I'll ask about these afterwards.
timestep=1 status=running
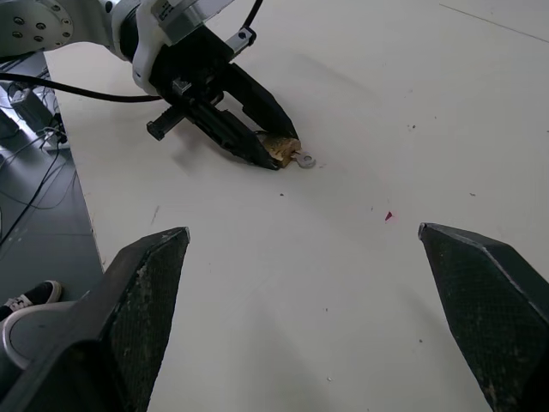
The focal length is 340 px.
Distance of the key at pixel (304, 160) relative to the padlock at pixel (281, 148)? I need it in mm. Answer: Around 19 mm, point to point.
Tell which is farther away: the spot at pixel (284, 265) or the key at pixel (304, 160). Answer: The key at pixel (304, 160), it's more distant.
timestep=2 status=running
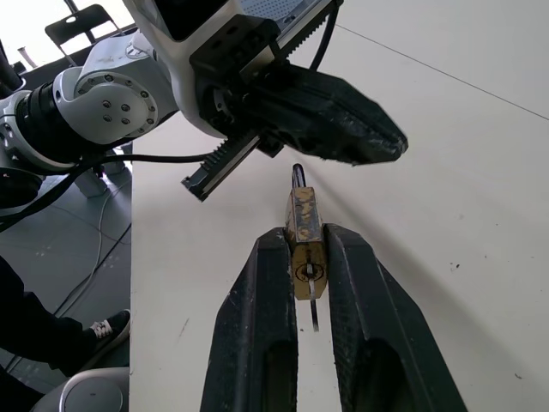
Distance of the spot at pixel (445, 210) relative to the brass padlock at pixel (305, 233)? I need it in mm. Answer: Just about 180 mm.
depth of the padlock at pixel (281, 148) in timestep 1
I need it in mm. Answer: The depth is 240 mm.
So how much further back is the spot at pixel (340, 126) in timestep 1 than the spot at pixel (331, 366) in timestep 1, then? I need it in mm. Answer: Roughly 97 mm farther from the camera.
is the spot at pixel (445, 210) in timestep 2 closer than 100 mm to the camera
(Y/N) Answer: N
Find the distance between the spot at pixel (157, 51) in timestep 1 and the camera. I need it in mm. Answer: Roughly 208 mm from the viewpoint.
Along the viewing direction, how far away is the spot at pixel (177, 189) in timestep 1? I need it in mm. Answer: Looks like 238 mm.
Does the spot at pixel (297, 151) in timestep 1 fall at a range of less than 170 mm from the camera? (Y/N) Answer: N
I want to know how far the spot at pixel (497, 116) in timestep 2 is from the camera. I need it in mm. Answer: About 280 mm.
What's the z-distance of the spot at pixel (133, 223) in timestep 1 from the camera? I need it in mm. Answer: It's roughly 226 mm from the lens.
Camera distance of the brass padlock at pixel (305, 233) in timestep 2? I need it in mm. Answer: About 93 mm from the camera.
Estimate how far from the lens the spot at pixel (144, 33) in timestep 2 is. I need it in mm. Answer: The depth is 141 mm.
